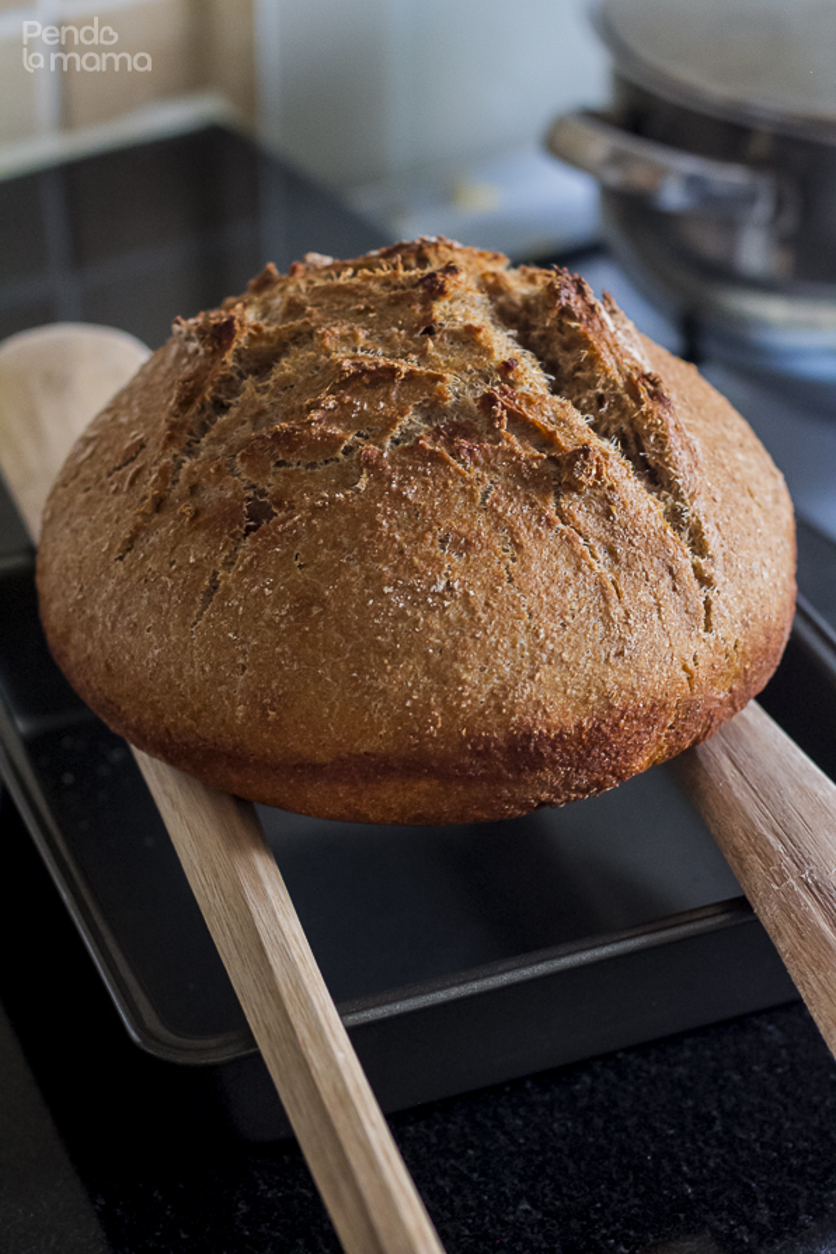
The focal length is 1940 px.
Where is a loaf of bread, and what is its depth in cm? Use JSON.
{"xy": [414, 543], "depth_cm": 52.4}
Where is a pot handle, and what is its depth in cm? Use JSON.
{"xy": [661, 171], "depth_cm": 77.9}
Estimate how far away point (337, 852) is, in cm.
59.3
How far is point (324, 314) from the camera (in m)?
0.573
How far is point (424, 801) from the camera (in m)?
0.533
